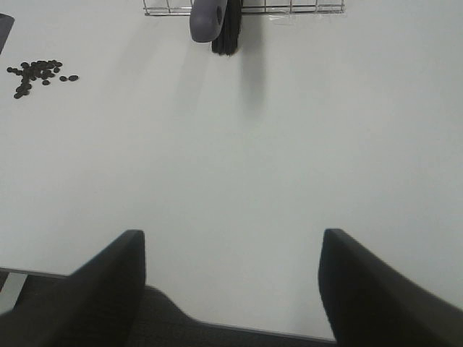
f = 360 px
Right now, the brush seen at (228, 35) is 425 mm from the gripper tips.
